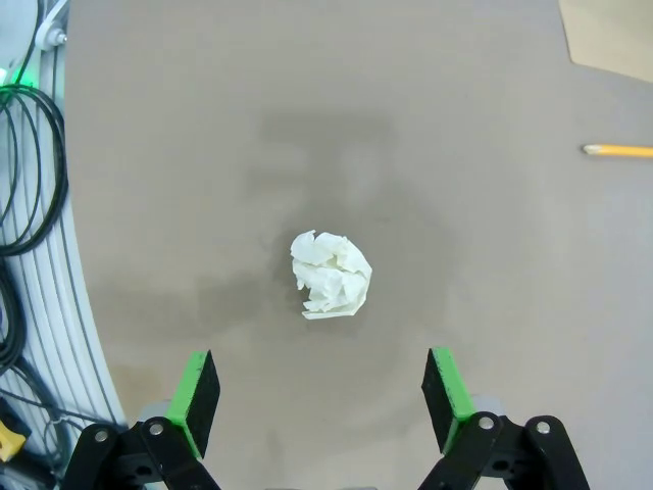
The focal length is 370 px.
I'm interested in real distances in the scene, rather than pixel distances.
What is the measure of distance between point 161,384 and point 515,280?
26.0 cm

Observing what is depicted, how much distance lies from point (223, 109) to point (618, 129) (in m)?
0.292

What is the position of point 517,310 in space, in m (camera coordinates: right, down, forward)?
(0.134, 0.039, 0.234)

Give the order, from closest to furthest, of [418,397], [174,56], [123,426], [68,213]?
[174,56]
[418,397]
[68,213]
[123,426]

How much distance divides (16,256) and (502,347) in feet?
1.804

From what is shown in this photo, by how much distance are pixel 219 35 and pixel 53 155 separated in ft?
0.946

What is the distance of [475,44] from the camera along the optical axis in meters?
0.204

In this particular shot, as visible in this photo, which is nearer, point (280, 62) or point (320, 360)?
point (280, 62)

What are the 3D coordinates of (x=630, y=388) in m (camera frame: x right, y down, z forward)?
(0.292, 0.128, 0.252)

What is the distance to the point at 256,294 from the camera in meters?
0.229

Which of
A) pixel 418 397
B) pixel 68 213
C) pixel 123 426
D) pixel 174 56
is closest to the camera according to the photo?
pixel 174 56

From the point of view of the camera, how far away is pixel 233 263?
225 mm

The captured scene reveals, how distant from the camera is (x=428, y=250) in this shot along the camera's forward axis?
0.742 ft

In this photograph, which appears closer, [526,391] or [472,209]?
[472,209]

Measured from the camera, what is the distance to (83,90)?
0.203 meters

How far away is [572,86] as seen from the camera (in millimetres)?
208

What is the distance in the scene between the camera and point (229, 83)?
20.6 cm

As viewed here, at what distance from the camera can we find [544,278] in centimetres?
23.1

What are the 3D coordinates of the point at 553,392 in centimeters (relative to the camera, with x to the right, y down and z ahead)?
(18.5, 11.2, 24.8)

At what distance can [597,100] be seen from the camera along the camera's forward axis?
0.209 metres

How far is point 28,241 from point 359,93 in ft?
1.390

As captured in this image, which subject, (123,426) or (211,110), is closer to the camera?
(211,110)

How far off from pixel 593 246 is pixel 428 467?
0.214m
